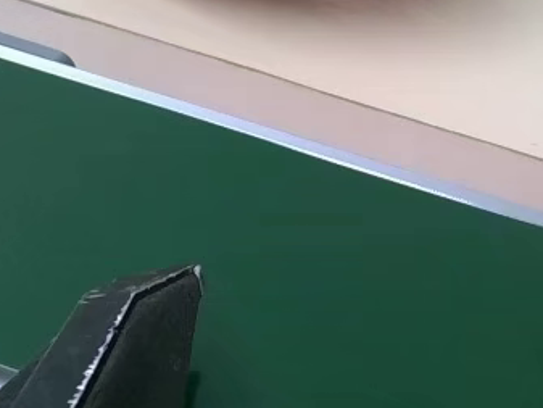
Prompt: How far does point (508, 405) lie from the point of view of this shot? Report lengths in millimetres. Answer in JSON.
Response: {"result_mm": 107}

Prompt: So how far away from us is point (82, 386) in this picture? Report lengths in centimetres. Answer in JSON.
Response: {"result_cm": 6.3}

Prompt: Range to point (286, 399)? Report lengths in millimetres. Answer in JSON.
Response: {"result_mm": 108}

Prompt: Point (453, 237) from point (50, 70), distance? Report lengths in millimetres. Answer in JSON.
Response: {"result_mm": 105}

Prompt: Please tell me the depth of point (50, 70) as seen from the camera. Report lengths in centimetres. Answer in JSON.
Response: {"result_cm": 16.4}

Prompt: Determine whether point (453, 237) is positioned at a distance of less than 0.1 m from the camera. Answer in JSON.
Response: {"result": false}

